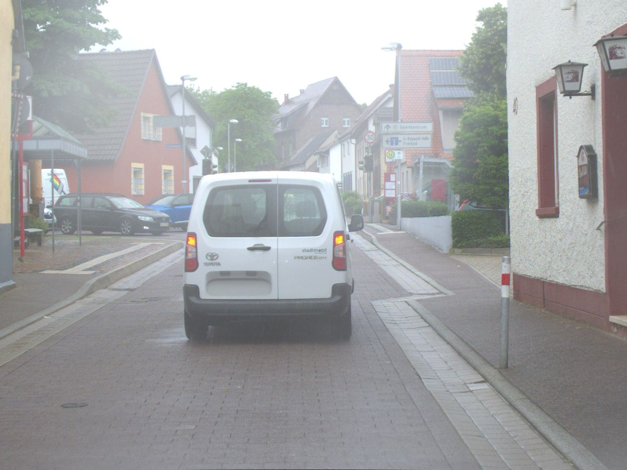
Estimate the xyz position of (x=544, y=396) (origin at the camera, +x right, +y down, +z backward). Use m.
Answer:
(1.69, 1.18, -9.88)

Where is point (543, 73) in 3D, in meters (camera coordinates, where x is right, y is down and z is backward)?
(2.85, -1.99, -16.70)

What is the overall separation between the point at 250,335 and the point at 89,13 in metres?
24.0

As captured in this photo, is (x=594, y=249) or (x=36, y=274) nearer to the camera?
(x=594, y=249)

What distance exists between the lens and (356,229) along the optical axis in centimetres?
1396

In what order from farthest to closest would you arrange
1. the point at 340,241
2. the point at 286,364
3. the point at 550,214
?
the point at 550,214 → the point at 340,241 → the point at 286,364

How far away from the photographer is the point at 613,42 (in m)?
13.0

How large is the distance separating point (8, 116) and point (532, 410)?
12195 mm

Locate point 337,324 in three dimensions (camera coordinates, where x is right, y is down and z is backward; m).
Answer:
(0.25, 0.93, -13.97)

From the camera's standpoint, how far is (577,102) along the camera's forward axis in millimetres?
14671

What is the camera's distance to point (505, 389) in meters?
10.6

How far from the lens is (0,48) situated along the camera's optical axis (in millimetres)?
18974

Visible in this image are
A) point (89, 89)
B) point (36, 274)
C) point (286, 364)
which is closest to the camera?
point (286, 364)

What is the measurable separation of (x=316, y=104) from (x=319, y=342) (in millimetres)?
2465

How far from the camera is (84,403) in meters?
10.5

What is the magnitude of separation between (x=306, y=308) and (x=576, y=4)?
4.27 m

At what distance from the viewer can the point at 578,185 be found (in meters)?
14.8

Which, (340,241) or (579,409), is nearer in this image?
(579,409)

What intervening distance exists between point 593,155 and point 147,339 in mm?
5097

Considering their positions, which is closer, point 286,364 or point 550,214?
point 286,364

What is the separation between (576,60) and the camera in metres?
14.6

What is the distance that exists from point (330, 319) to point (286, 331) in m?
0.46

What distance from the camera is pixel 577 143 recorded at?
1470 centimetres
